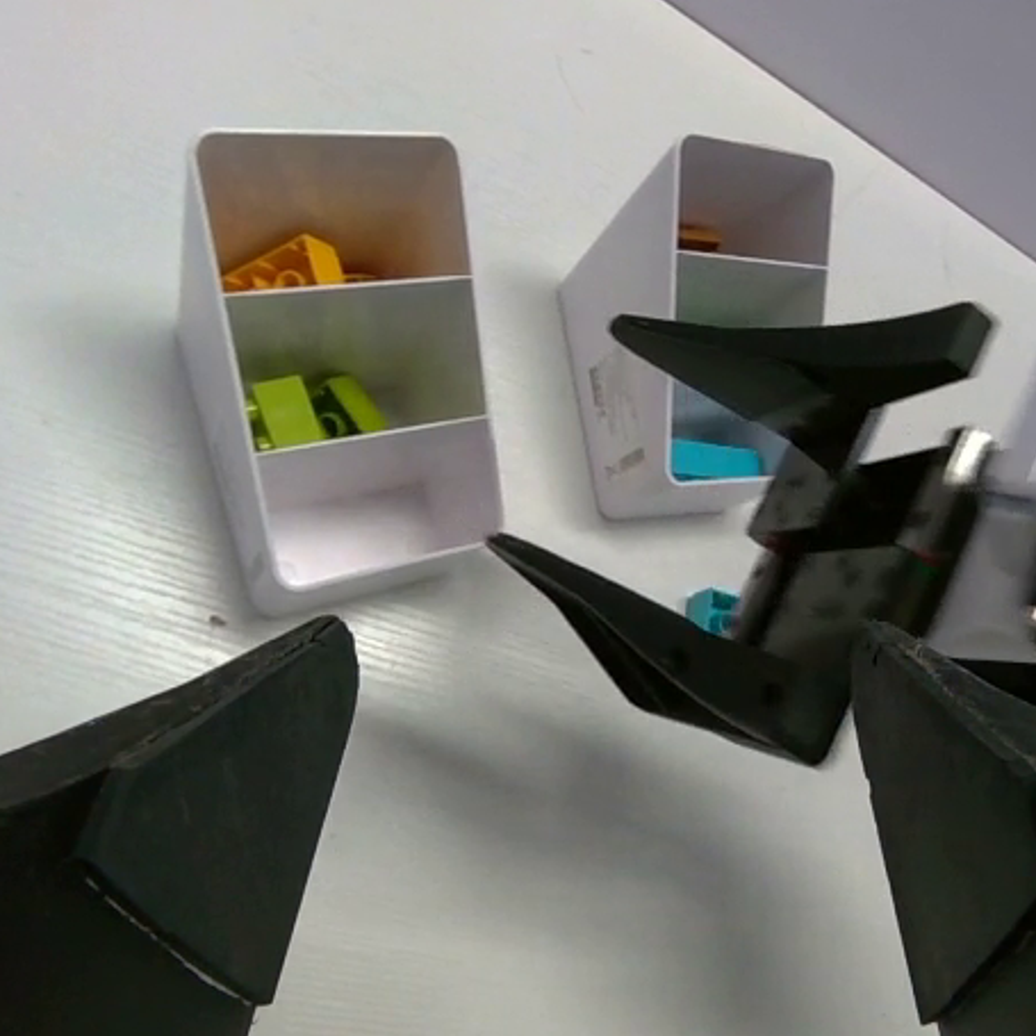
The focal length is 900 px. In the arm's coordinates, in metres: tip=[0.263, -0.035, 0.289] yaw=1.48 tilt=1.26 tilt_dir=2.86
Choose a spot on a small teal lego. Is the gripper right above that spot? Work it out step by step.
Small teal lego: pixel (697, 461)
Going straight down, the gripper lands at: (281, 758)
Gap right in the image ≈ 0.184 m
Gap up in the image ≈ 0.160 m
Image right, in the arm's axes = (cos(yaw), sin(yaw)) = (cos(1.48), sin(1.48)) = (0.091, 0.996)
Image up, in the arm's axes = (-sin(yaw), cos(yaw)) = (-0.996, 0.091)
Move = gap right × image right + gap up × image up = 0.184 × (0.091, 0.996) + 0.160 × (-0.996, 0.091) = (-0.143, 0.198) m
New position = tip + move = (0.263, -0.035) + (-0.143, 0.198) = (0.120, 0.163) m
Distance to move = √((-0.143)² + 0.198²) = 0.244 m
Lined up (within 0.02 m)? 0.244 ≥ 0.02, so no
